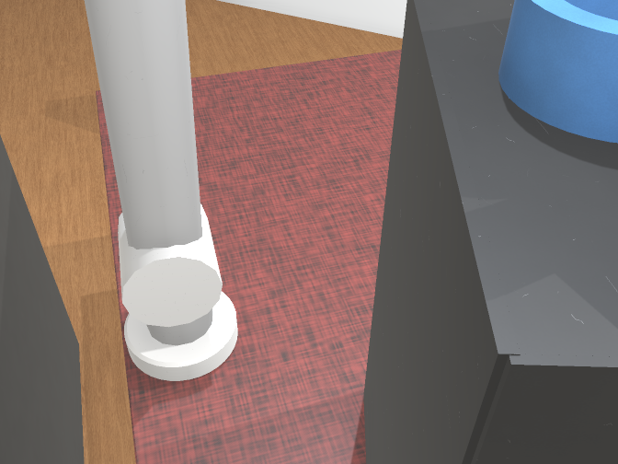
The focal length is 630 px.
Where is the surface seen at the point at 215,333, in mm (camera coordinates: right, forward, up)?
(-114, 772, -124)

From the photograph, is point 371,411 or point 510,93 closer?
point 510,93

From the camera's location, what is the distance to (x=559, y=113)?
28.5 centimetres

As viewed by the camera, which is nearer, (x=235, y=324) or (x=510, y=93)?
(x=510, y=93)

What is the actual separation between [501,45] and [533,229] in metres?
0.158

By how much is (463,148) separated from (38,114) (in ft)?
8.852

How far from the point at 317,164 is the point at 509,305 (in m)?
0.903

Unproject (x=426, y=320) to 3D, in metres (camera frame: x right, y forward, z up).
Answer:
(0.060, 0.323, -0.046)

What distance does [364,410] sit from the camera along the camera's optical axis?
2.382ft

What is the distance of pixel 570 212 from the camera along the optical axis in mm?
244

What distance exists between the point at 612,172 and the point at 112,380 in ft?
5.225

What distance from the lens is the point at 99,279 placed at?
193.5 cm

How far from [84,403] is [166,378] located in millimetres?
978

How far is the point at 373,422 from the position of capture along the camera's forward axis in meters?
0.605

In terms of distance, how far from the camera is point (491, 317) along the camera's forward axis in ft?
0.667

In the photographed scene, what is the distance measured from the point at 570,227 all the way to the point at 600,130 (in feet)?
0.222

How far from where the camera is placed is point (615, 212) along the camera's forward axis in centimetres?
24.4

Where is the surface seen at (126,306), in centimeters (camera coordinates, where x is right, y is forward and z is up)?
(-19.4, 66.9, -7.9)

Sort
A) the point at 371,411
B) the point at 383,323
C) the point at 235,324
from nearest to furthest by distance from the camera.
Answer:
the point at 383,323
the point at 371,411
the point at 235,324

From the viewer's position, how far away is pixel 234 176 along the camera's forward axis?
42.15 inches

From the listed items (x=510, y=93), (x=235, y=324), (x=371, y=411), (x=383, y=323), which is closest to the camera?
(x=510, y=93)

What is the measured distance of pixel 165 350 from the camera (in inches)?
29.63
